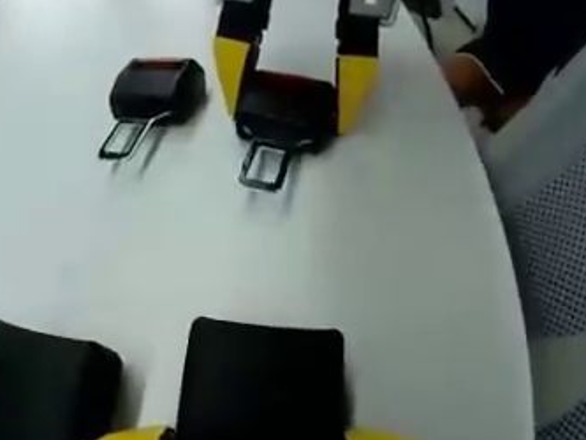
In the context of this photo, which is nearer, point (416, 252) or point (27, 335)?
point (27, 335)

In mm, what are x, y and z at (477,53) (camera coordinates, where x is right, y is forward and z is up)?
(529, 884, 469)

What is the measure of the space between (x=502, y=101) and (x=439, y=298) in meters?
0.92

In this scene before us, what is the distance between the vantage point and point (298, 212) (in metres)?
0.18

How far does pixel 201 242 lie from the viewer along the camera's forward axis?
0.542 ft

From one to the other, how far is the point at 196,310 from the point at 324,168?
0.333 feet

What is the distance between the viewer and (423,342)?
0.15m

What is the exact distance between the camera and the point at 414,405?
0.13m

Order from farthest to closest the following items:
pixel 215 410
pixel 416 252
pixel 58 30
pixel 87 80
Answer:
1. pixel 58 30
2. pixel 87 80
3. pixel 416 252
4. pixel 215 410

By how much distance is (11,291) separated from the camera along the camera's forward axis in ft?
0.45

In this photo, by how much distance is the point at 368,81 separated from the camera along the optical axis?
19.3cm

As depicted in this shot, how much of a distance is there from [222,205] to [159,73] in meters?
0.10

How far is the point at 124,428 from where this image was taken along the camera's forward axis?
114 mm

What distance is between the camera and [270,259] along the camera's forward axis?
6.45 inches

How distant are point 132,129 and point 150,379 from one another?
0.15 metres

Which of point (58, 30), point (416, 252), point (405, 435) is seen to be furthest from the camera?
point (58, 30)

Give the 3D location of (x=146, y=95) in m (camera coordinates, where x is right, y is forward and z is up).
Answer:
(-0.084, 0.201, 0.075)

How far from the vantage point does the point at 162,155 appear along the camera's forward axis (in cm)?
19.5

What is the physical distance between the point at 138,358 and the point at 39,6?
1.667ft

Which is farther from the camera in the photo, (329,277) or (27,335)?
(329,277)

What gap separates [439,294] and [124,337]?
14.0 cm

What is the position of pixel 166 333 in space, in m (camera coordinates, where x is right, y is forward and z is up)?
(-0.051, 0.139, -0.046)

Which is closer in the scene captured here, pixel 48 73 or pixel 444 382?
pixel 444 382
